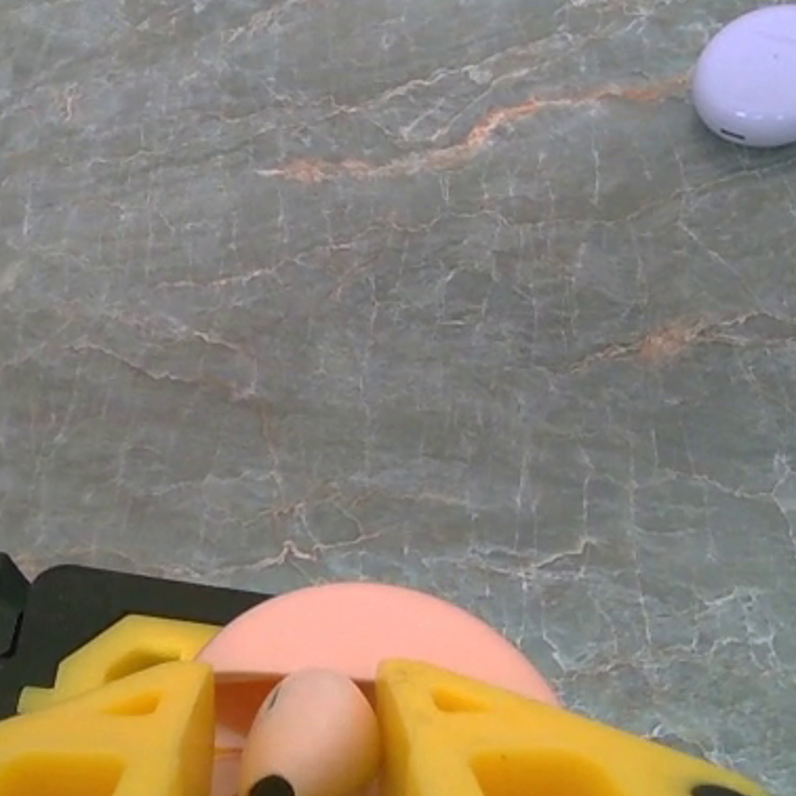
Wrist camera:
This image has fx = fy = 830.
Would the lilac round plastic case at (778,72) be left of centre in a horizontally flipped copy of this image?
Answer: Yes
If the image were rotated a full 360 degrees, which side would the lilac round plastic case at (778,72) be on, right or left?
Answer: Right
